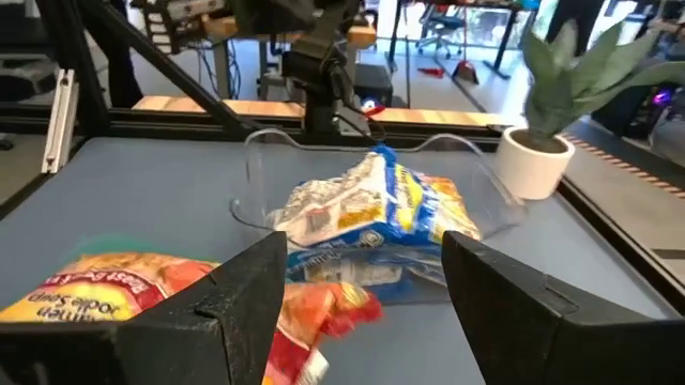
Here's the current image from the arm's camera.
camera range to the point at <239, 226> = 0.411 m.
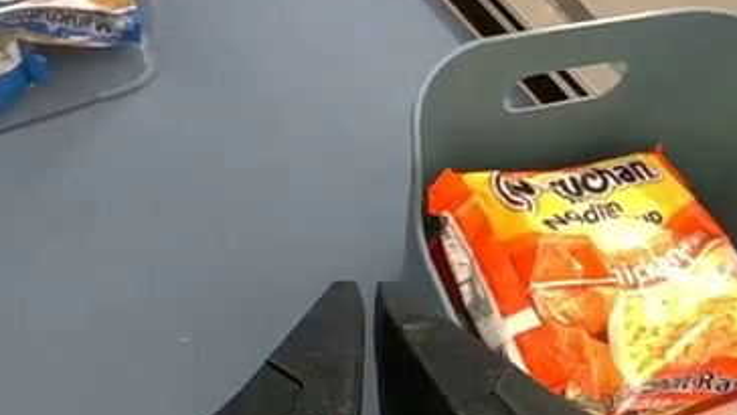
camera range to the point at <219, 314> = 0.301 m.
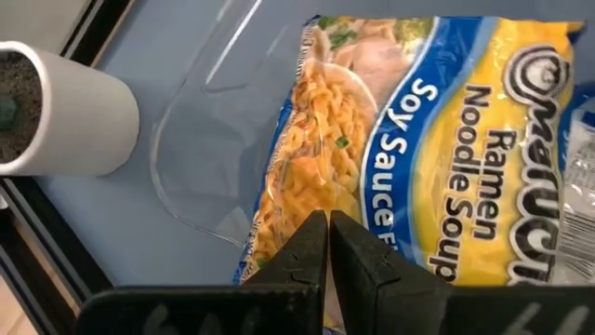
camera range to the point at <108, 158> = 0.251 m.
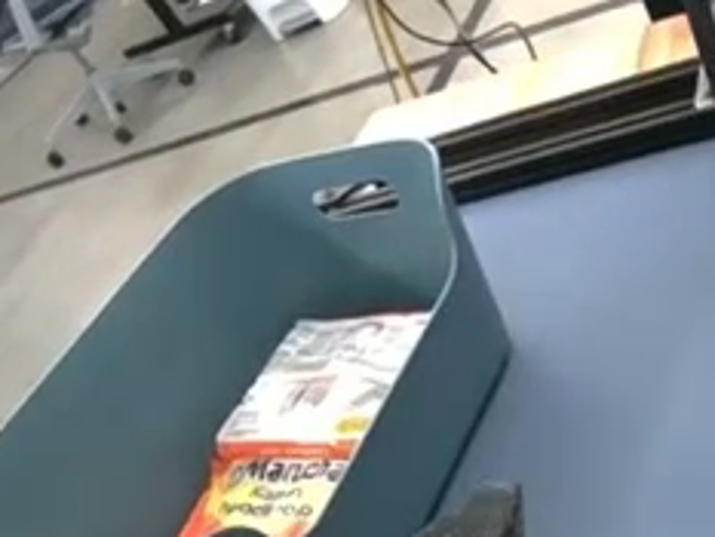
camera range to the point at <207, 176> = 3.474 m.
